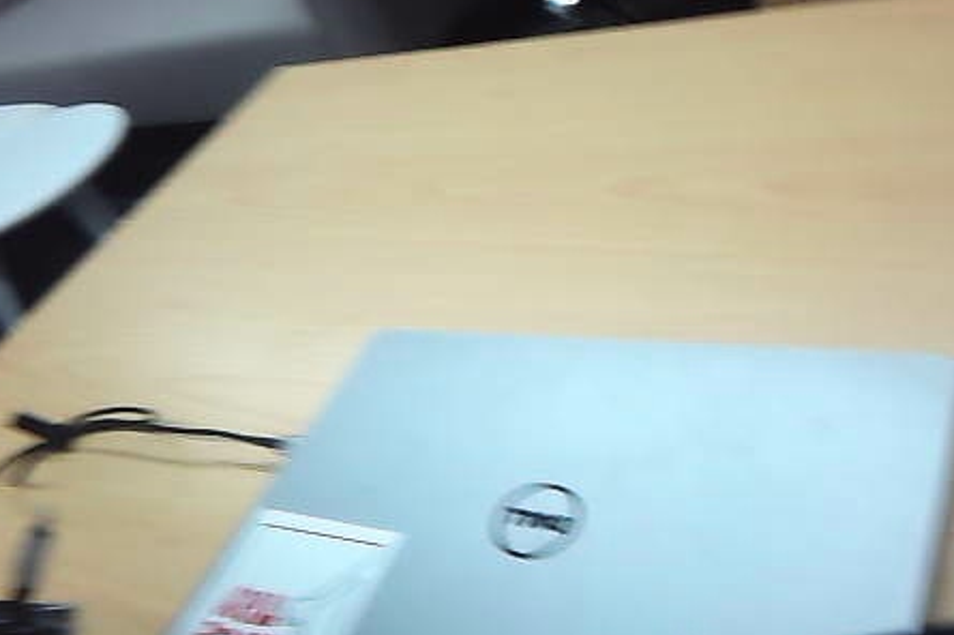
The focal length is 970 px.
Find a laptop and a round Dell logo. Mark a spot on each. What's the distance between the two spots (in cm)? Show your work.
Laptop: at (584, 543), depth ≈ 41.6 cm
Round Dell logo: at (537, 518), depth ≈ 43.5 cm
Difference across the image ≈ 2.2 cm
Depth difference = 43.5 − 41.6 = 1.9 cm
Total distance = √(difference across the image² + depth difference²) = √(2.2² + 1.9²) = 2.9 cm
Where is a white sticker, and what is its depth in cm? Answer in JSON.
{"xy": [264, 629], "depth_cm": 44.2}
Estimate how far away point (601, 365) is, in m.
0.490
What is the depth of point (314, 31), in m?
2.215
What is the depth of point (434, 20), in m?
2.366
